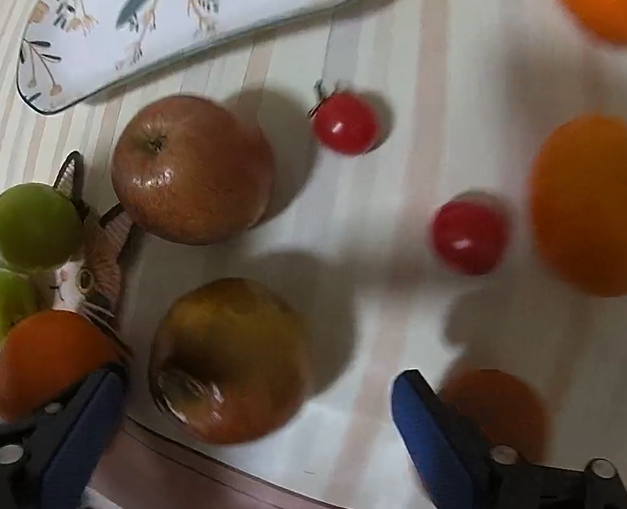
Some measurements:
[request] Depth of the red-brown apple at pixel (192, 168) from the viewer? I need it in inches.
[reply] 5.0 in.
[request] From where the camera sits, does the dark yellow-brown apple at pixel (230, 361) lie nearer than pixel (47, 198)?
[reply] Yes.
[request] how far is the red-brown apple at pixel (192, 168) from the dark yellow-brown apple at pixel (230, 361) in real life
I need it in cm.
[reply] 6.6 cm.
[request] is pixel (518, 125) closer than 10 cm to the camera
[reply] No.
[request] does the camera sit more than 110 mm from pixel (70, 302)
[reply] Yes.
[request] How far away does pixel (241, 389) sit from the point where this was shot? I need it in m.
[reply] 0.123 m.
